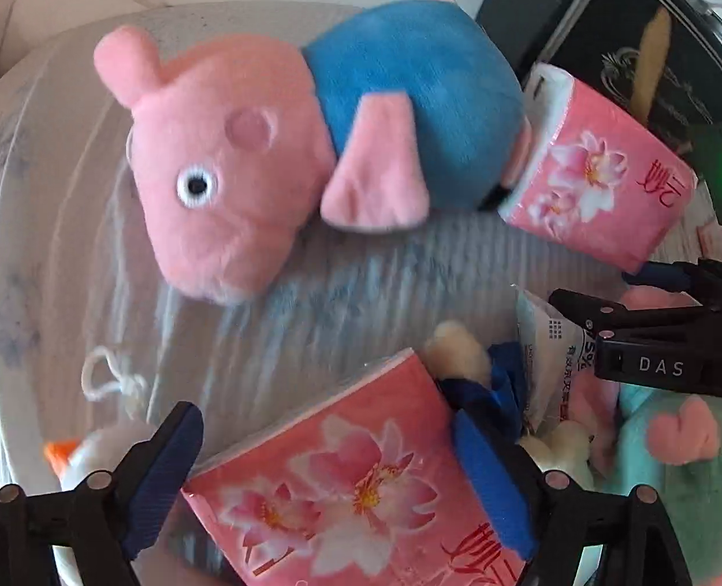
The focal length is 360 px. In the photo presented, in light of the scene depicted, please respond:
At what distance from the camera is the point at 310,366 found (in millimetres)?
148

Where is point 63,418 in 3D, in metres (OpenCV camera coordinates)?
(-0.135, 0.058, 0.113)

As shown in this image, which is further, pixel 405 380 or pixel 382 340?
pixel 382 340

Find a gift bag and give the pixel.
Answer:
(631,41)

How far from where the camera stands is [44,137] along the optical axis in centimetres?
15.4

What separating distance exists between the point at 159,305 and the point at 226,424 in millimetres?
61

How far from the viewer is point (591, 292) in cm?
19.5

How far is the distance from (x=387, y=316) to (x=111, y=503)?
0.133 m

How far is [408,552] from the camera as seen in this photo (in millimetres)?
97

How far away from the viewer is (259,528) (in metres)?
0.091

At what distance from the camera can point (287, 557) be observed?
0.090 metres

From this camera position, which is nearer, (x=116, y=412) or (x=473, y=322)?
(x=116, y=412)

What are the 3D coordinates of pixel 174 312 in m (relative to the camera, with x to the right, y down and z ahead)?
(-0.082, 0.008, 0.143)

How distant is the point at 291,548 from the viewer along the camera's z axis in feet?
0.300

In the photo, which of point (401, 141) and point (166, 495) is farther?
point (401, 141)

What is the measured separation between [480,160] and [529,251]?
78 mm

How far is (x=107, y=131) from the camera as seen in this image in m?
0.164

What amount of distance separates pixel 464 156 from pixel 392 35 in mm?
58
